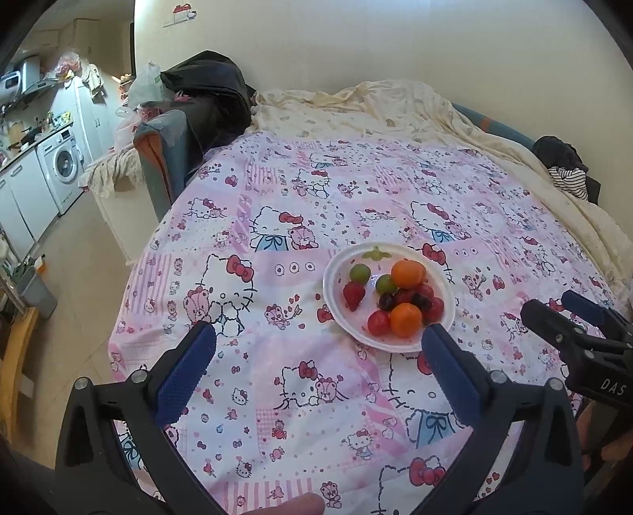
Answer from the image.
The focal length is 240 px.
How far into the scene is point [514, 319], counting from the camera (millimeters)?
Looks like 287 millimeters.
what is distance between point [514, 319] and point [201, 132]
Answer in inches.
It comes to 35.4 inches.
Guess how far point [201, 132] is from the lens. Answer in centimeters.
I'd say 62.9 centimeters.
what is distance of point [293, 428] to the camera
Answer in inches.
It's about 7.8 inches away.
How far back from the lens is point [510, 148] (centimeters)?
It's 72.7 centimeters away.
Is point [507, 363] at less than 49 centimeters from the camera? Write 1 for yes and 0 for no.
1
